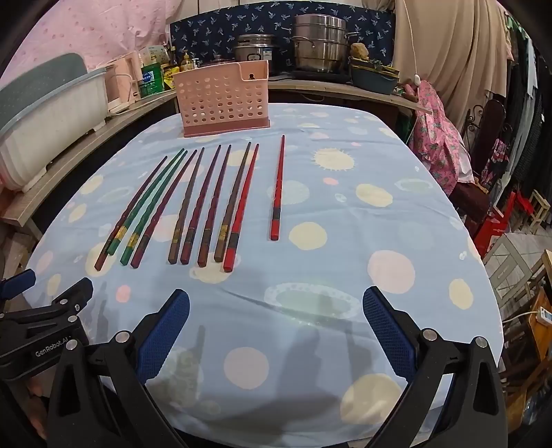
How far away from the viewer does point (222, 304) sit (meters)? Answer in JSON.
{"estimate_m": 0.154}
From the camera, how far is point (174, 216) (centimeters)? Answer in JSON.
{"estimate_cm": 22.5}
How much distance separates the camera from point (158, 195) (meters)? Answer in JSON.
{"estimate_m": 0.252}
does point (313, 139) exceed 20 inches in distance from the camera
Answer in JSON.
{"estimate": false}
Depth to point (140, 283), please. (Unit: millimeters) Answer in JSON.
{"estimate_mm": 165}
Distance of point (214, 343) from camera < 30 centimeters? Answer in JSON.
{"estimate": true}
